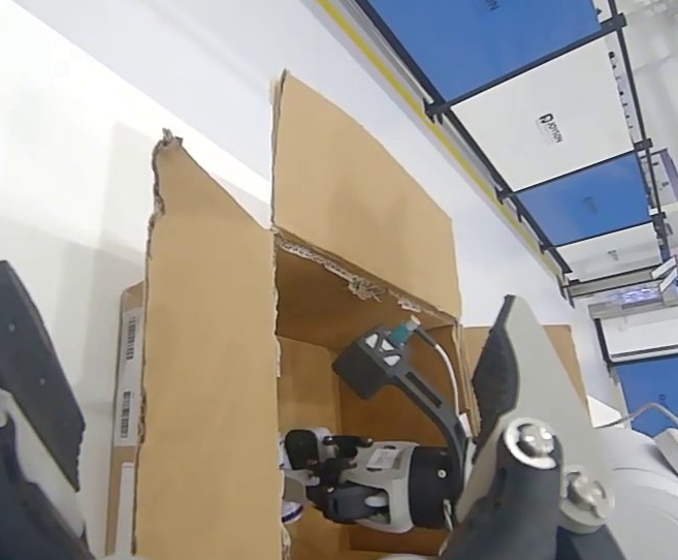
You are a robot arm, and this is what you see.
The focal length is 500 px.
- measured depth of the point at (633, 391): 20.2 feet
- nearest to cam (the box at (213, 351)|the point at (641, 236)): the box at (213, 351)
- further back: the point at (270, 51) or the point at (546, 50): the point at (546, 50)
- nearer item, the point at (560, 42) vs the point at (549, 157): the point at (560, 42)
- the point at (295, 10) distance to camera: 7.0 feet
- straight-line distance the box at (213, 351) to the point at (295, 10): 7.5 feet
